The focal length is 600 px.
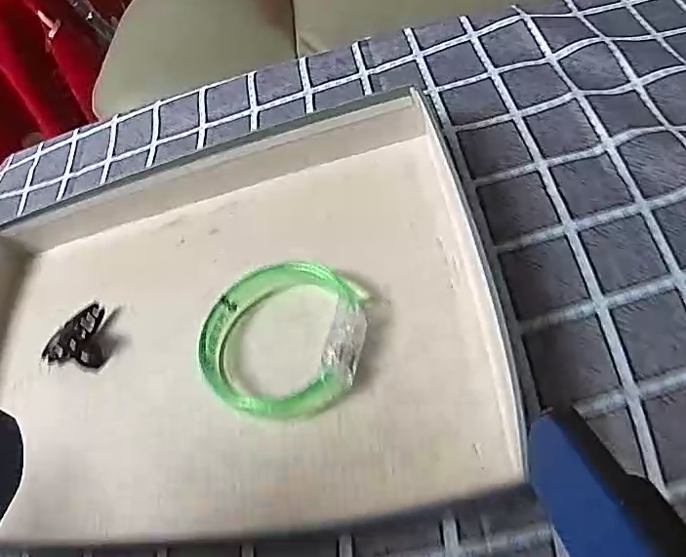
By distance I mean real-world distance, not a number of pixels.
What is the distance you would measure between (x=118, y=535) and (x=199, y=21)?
59.6 centimetres

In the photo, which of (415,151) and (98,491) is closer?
(98,491)

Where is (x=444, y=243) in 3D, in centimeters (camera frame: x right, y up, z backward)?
(4.8, 1.6, -27.8)

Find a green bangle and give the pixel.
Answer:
(285,344)

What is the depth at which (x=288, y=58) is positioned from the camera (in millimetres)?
593

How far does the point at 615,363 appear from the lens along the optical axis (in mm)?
221

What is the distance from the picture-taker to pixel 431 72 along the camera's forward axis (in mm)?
363

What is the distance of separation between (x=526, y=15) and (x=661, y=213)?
0.182m

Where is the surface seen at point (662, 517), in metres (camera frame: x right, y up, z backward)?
(0.047, -0.035, -0.074)

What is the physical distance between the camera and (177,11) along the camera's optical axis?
677mm

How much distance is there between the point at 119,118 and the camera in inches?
17.17

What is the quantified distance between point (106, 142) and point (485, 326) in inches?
12.84

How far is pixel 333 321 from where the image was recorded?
0.848 ft

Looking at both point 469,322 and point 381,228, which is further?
point 381,228

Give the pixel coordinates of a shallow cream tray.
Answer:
(470, 203)

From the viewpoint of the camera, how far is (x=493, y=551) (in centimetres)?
19.3

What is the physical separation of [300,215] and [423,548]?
0.182 metres

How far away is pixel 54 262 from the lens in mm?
356

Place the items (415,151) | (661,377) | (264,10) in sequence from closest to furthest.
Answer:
(661,377) < (415,151) < (264,10)
